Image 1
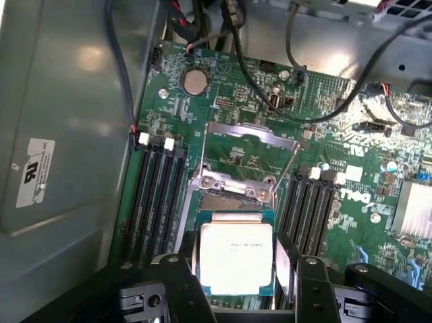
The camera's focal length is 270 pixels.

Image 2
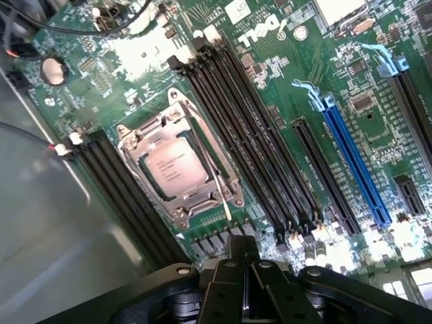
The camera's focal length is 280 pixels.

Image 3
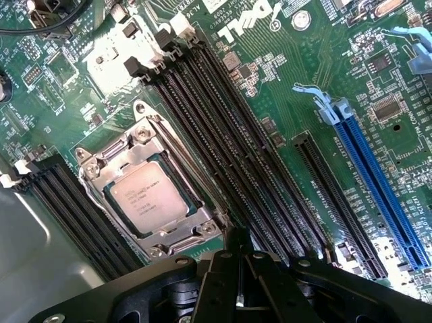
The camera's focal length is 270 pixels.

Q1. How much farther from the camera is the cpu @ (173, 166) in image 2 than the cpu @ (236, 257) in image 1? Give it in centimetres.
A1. 8.0

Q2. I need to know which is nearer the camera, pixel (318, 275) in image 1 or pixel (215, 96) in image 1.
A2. pixel (318, 275) in image 1

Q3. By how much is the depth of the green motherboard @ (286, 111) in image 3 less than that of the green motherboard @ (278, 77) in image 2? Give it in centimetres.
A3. 5.0

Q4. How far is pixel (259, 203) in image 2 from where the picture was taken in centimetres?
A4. 21.3

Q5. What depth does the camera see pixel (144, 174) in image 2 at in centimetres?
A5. 23.4

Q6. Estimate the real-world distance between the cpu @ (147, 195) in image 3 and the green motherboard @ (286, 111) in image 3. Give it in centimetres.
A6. 9.5

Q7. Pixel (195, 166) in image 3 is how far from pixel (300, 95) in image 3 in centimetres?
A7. 6.9

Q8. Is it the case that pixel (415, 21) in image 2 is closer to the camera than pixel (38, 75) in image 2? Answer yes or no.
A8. Yes

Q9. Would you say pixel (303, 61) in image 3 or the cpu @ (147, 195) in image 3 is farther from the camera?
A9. cpu @ (147, 195) in image 3

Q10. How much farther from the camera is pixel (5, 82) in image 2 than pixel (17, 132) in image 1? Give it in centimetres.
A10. 13.5

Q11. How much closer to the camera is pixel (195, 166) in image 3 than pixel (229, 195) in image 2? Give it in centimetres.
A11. 6.2

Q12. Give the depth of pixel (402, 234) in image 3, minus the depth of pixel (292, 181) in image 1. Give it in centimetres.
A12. -8.8

